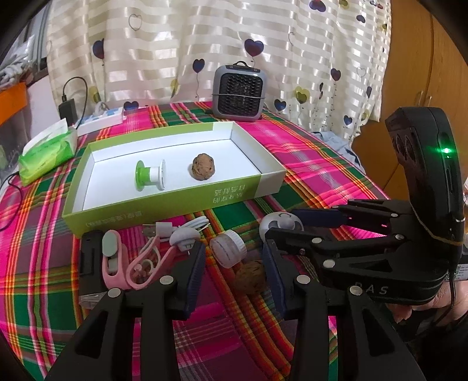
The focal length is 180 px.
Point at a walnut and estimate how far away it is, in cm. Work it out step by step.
Location: (204, 167)
Edges: (194, 178), (211, 156)
Size in the image = √((211 − 194)² + (178 − 156)²) = 28 px
Actual size ≈ 3.2 cm
Depth = focal length × actual size ÷ size in the image = 180 × 3.2 ÷ 28 = 20.6 cm
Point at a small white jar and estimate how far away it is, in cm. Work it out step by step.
Location: (227, 249)
Edges: (219, 233), (237, 263)
Size in the image = √((237 − 219)² + (263 − 233)²) = 35 px
Actual size ≈ 2.6 cm
Depth = focal length × actual size ÷ size in the image = 180 × 2.6 ÷ 35 = 13.4 cm
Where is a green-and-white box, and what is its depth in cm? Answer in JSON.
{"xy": [164, 211], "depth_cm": 15.9}
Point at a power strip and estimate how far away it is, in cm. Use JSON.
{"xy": [99, 120], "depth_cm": 30.0}
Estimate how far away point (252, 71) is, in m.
0.32
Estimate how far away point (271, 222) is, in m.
0.15
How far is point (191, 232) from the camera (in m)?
0.14
